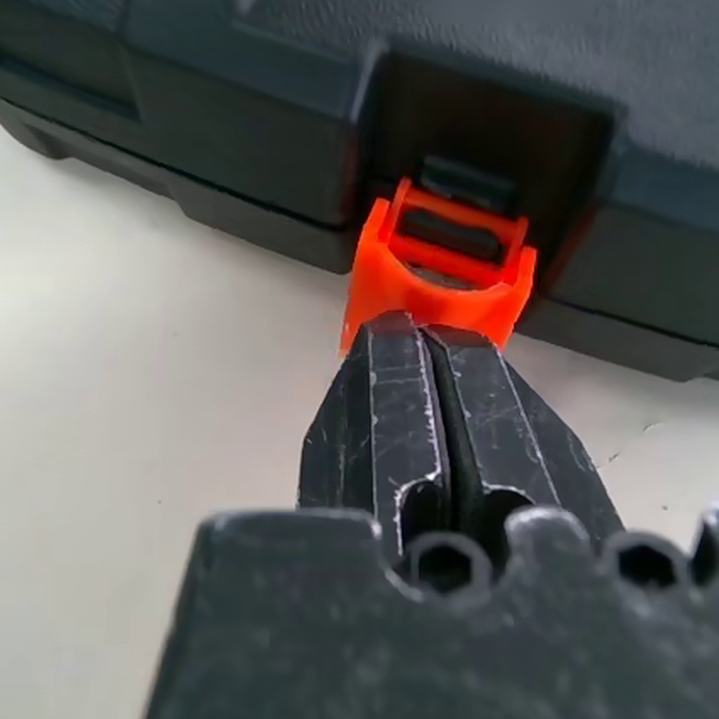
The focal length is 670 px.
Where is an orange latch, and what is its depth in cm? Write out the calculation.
Location: (489, 297)
Opposite edges: (354, 261), (530, 291)
Apparent size = sqrt((530 - 354)^2 + (291 - 261)^2) = 179 px
Physical size ≈ 2.8 cm
Distance from the camera = focal length * physical size / apparent size = 670 * 2.8 / 179 = 10.5 cm
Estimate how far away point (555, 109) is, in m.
0.094
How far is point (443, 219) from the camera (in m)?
0.109
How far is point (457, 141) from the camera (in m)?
0.104
